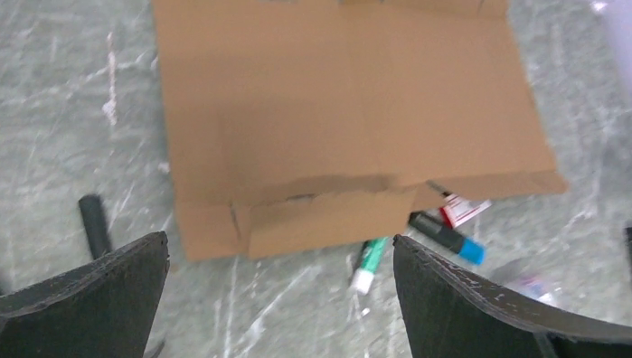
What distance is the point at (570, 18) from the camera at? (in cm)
72.1 centimeters.

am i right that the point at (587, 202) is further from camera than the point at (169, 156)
Yes.

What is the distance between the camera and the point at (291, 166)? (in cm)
43.7 centimeters.

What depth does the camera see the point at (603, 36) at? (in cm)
74.5 centimeters.

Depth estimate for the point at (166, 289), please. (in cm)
35.4 centimeters.

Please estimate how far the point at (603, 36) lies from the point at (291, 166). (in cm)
67.6 centimeters.

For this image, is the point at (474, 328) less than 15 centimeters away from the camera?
Yes.

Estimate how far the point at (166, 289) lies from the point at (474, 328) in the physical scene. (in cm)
33.0 centimeters.

